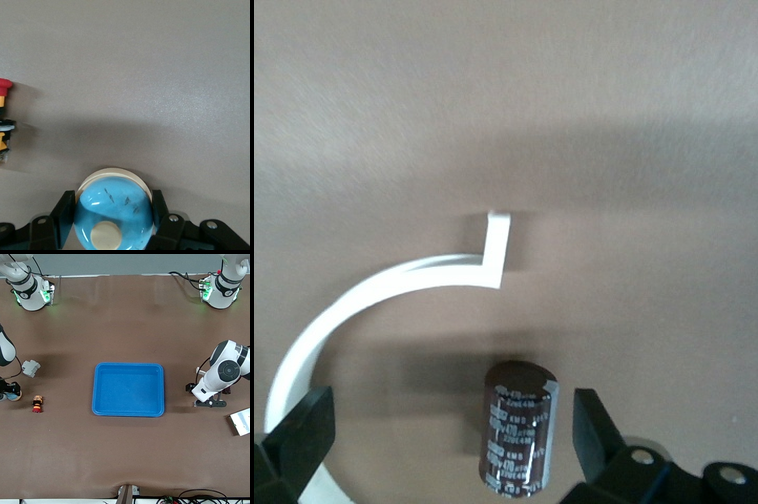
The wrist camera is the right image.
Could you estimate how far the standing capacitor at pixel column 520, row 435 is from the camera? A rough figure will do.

Roughly 15 cm

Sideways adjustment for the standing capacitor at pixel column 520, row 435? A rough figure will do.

Right: 3 cm

